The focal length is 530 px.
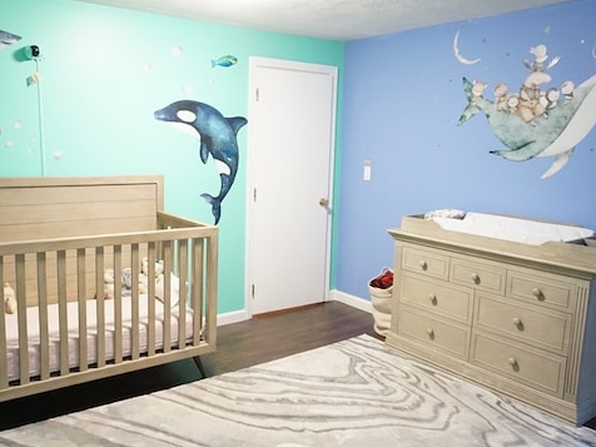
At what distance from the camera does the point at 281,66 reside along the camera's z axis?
4013 mm

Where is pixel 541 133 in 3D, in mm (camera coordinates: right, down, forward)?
(1428, -530, 3190)

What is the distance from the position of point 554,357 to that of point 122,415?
7.17ft

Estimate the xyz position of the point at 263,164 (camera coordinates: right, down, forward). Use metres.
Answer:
(-0.27, -0.45, 4.06)

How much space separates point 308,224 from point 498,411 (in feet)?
6.88

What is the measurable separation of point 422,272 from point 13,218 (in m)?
2.46

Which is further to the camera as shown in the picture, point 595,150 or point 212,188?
point 212,188

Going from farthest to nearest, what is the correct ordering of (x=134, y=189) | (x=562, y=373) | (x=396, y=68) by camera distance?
1. (x=396, y=68)
2. (x=134, y=189)
3. (x=562, y=373)

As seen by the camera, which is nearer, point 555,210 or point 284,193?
point 555,210

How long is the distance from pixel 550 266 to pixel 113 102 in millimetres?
2687

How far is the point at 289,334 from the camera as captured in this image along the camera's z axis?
3.82 metres

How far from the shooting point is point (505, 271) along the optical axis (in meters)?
2.92

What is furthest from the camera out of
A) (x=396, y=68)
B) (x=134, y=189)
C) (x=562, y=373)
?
(x=396, y=68)

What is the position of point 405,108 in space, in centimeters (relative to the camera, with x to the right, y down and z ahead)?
(79, -86, 398)

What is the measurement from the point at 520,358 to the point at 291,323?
1705 millimetres

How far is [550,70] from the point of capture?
313 cm

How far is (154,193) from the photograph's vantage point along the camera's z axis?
350 centimetres

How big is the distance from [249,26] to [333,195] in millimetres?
1545

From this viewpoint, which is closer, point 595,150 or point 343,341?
point 595,150

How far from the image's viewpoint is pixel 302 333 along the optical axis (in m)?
3.86

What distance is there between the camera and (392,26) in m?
3.75

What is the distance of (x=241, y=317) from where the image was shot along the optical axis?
13.4 ft

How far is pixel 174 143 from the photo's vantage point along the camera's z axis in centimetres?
360
